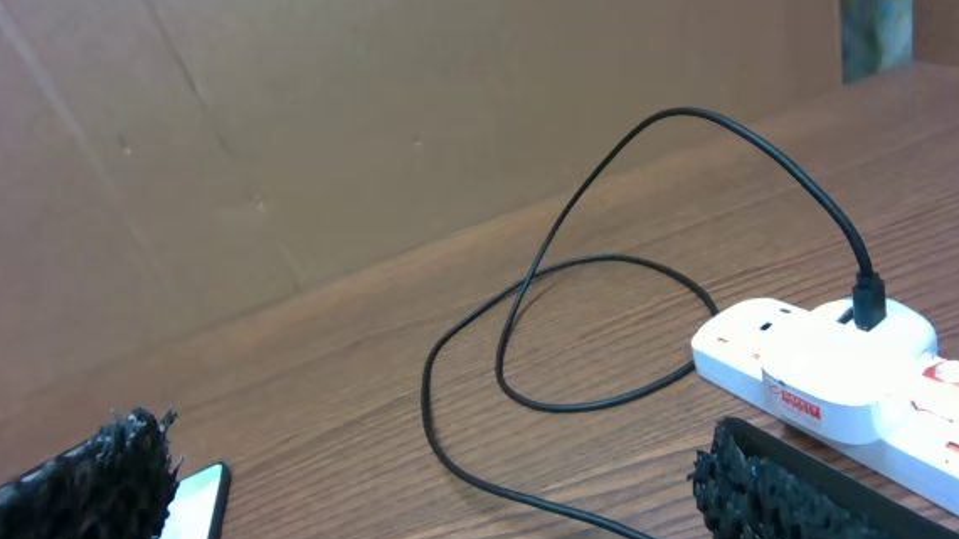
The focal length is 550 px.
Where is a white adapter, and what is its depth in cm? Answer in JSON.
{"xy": [860, 386], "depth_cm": 22.6}
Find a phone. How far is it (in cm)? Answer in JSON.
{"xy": [199, 506], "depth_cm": 37.8}
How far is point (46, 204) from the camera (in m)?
0.606
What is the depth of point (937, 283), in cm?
32.8
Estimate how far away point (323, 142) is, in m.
0.606
